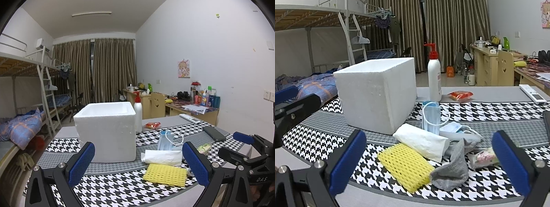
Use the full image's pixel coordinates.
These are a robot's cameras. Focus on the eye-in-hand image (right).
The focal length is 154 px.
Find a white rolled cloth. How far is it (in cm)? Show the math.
Location: (422, 142)
Edges: (417, 151), (424, 129)
Apparent size = √((424 − 417)² + (151 − 129)²) = 23 px
Actual size ≈ 4.7 cm
Distance from the camera = focal length × actual size ÷ apparent size = 154 × 4.7 ÷ 23 = 31.5 cm
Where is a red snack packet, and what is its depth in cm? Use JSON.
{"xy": [460, 95], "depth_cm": 53.5}
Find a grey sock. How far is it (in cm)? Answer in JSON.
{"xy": [453, 167], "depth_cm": 20.5}
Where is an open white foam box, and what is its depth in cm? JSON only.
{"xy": [376, 94], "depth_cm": 33.2}
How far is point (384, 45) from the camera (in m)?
4.071
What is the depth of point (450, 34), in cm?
380.0
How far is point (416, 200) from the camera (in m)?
0.190
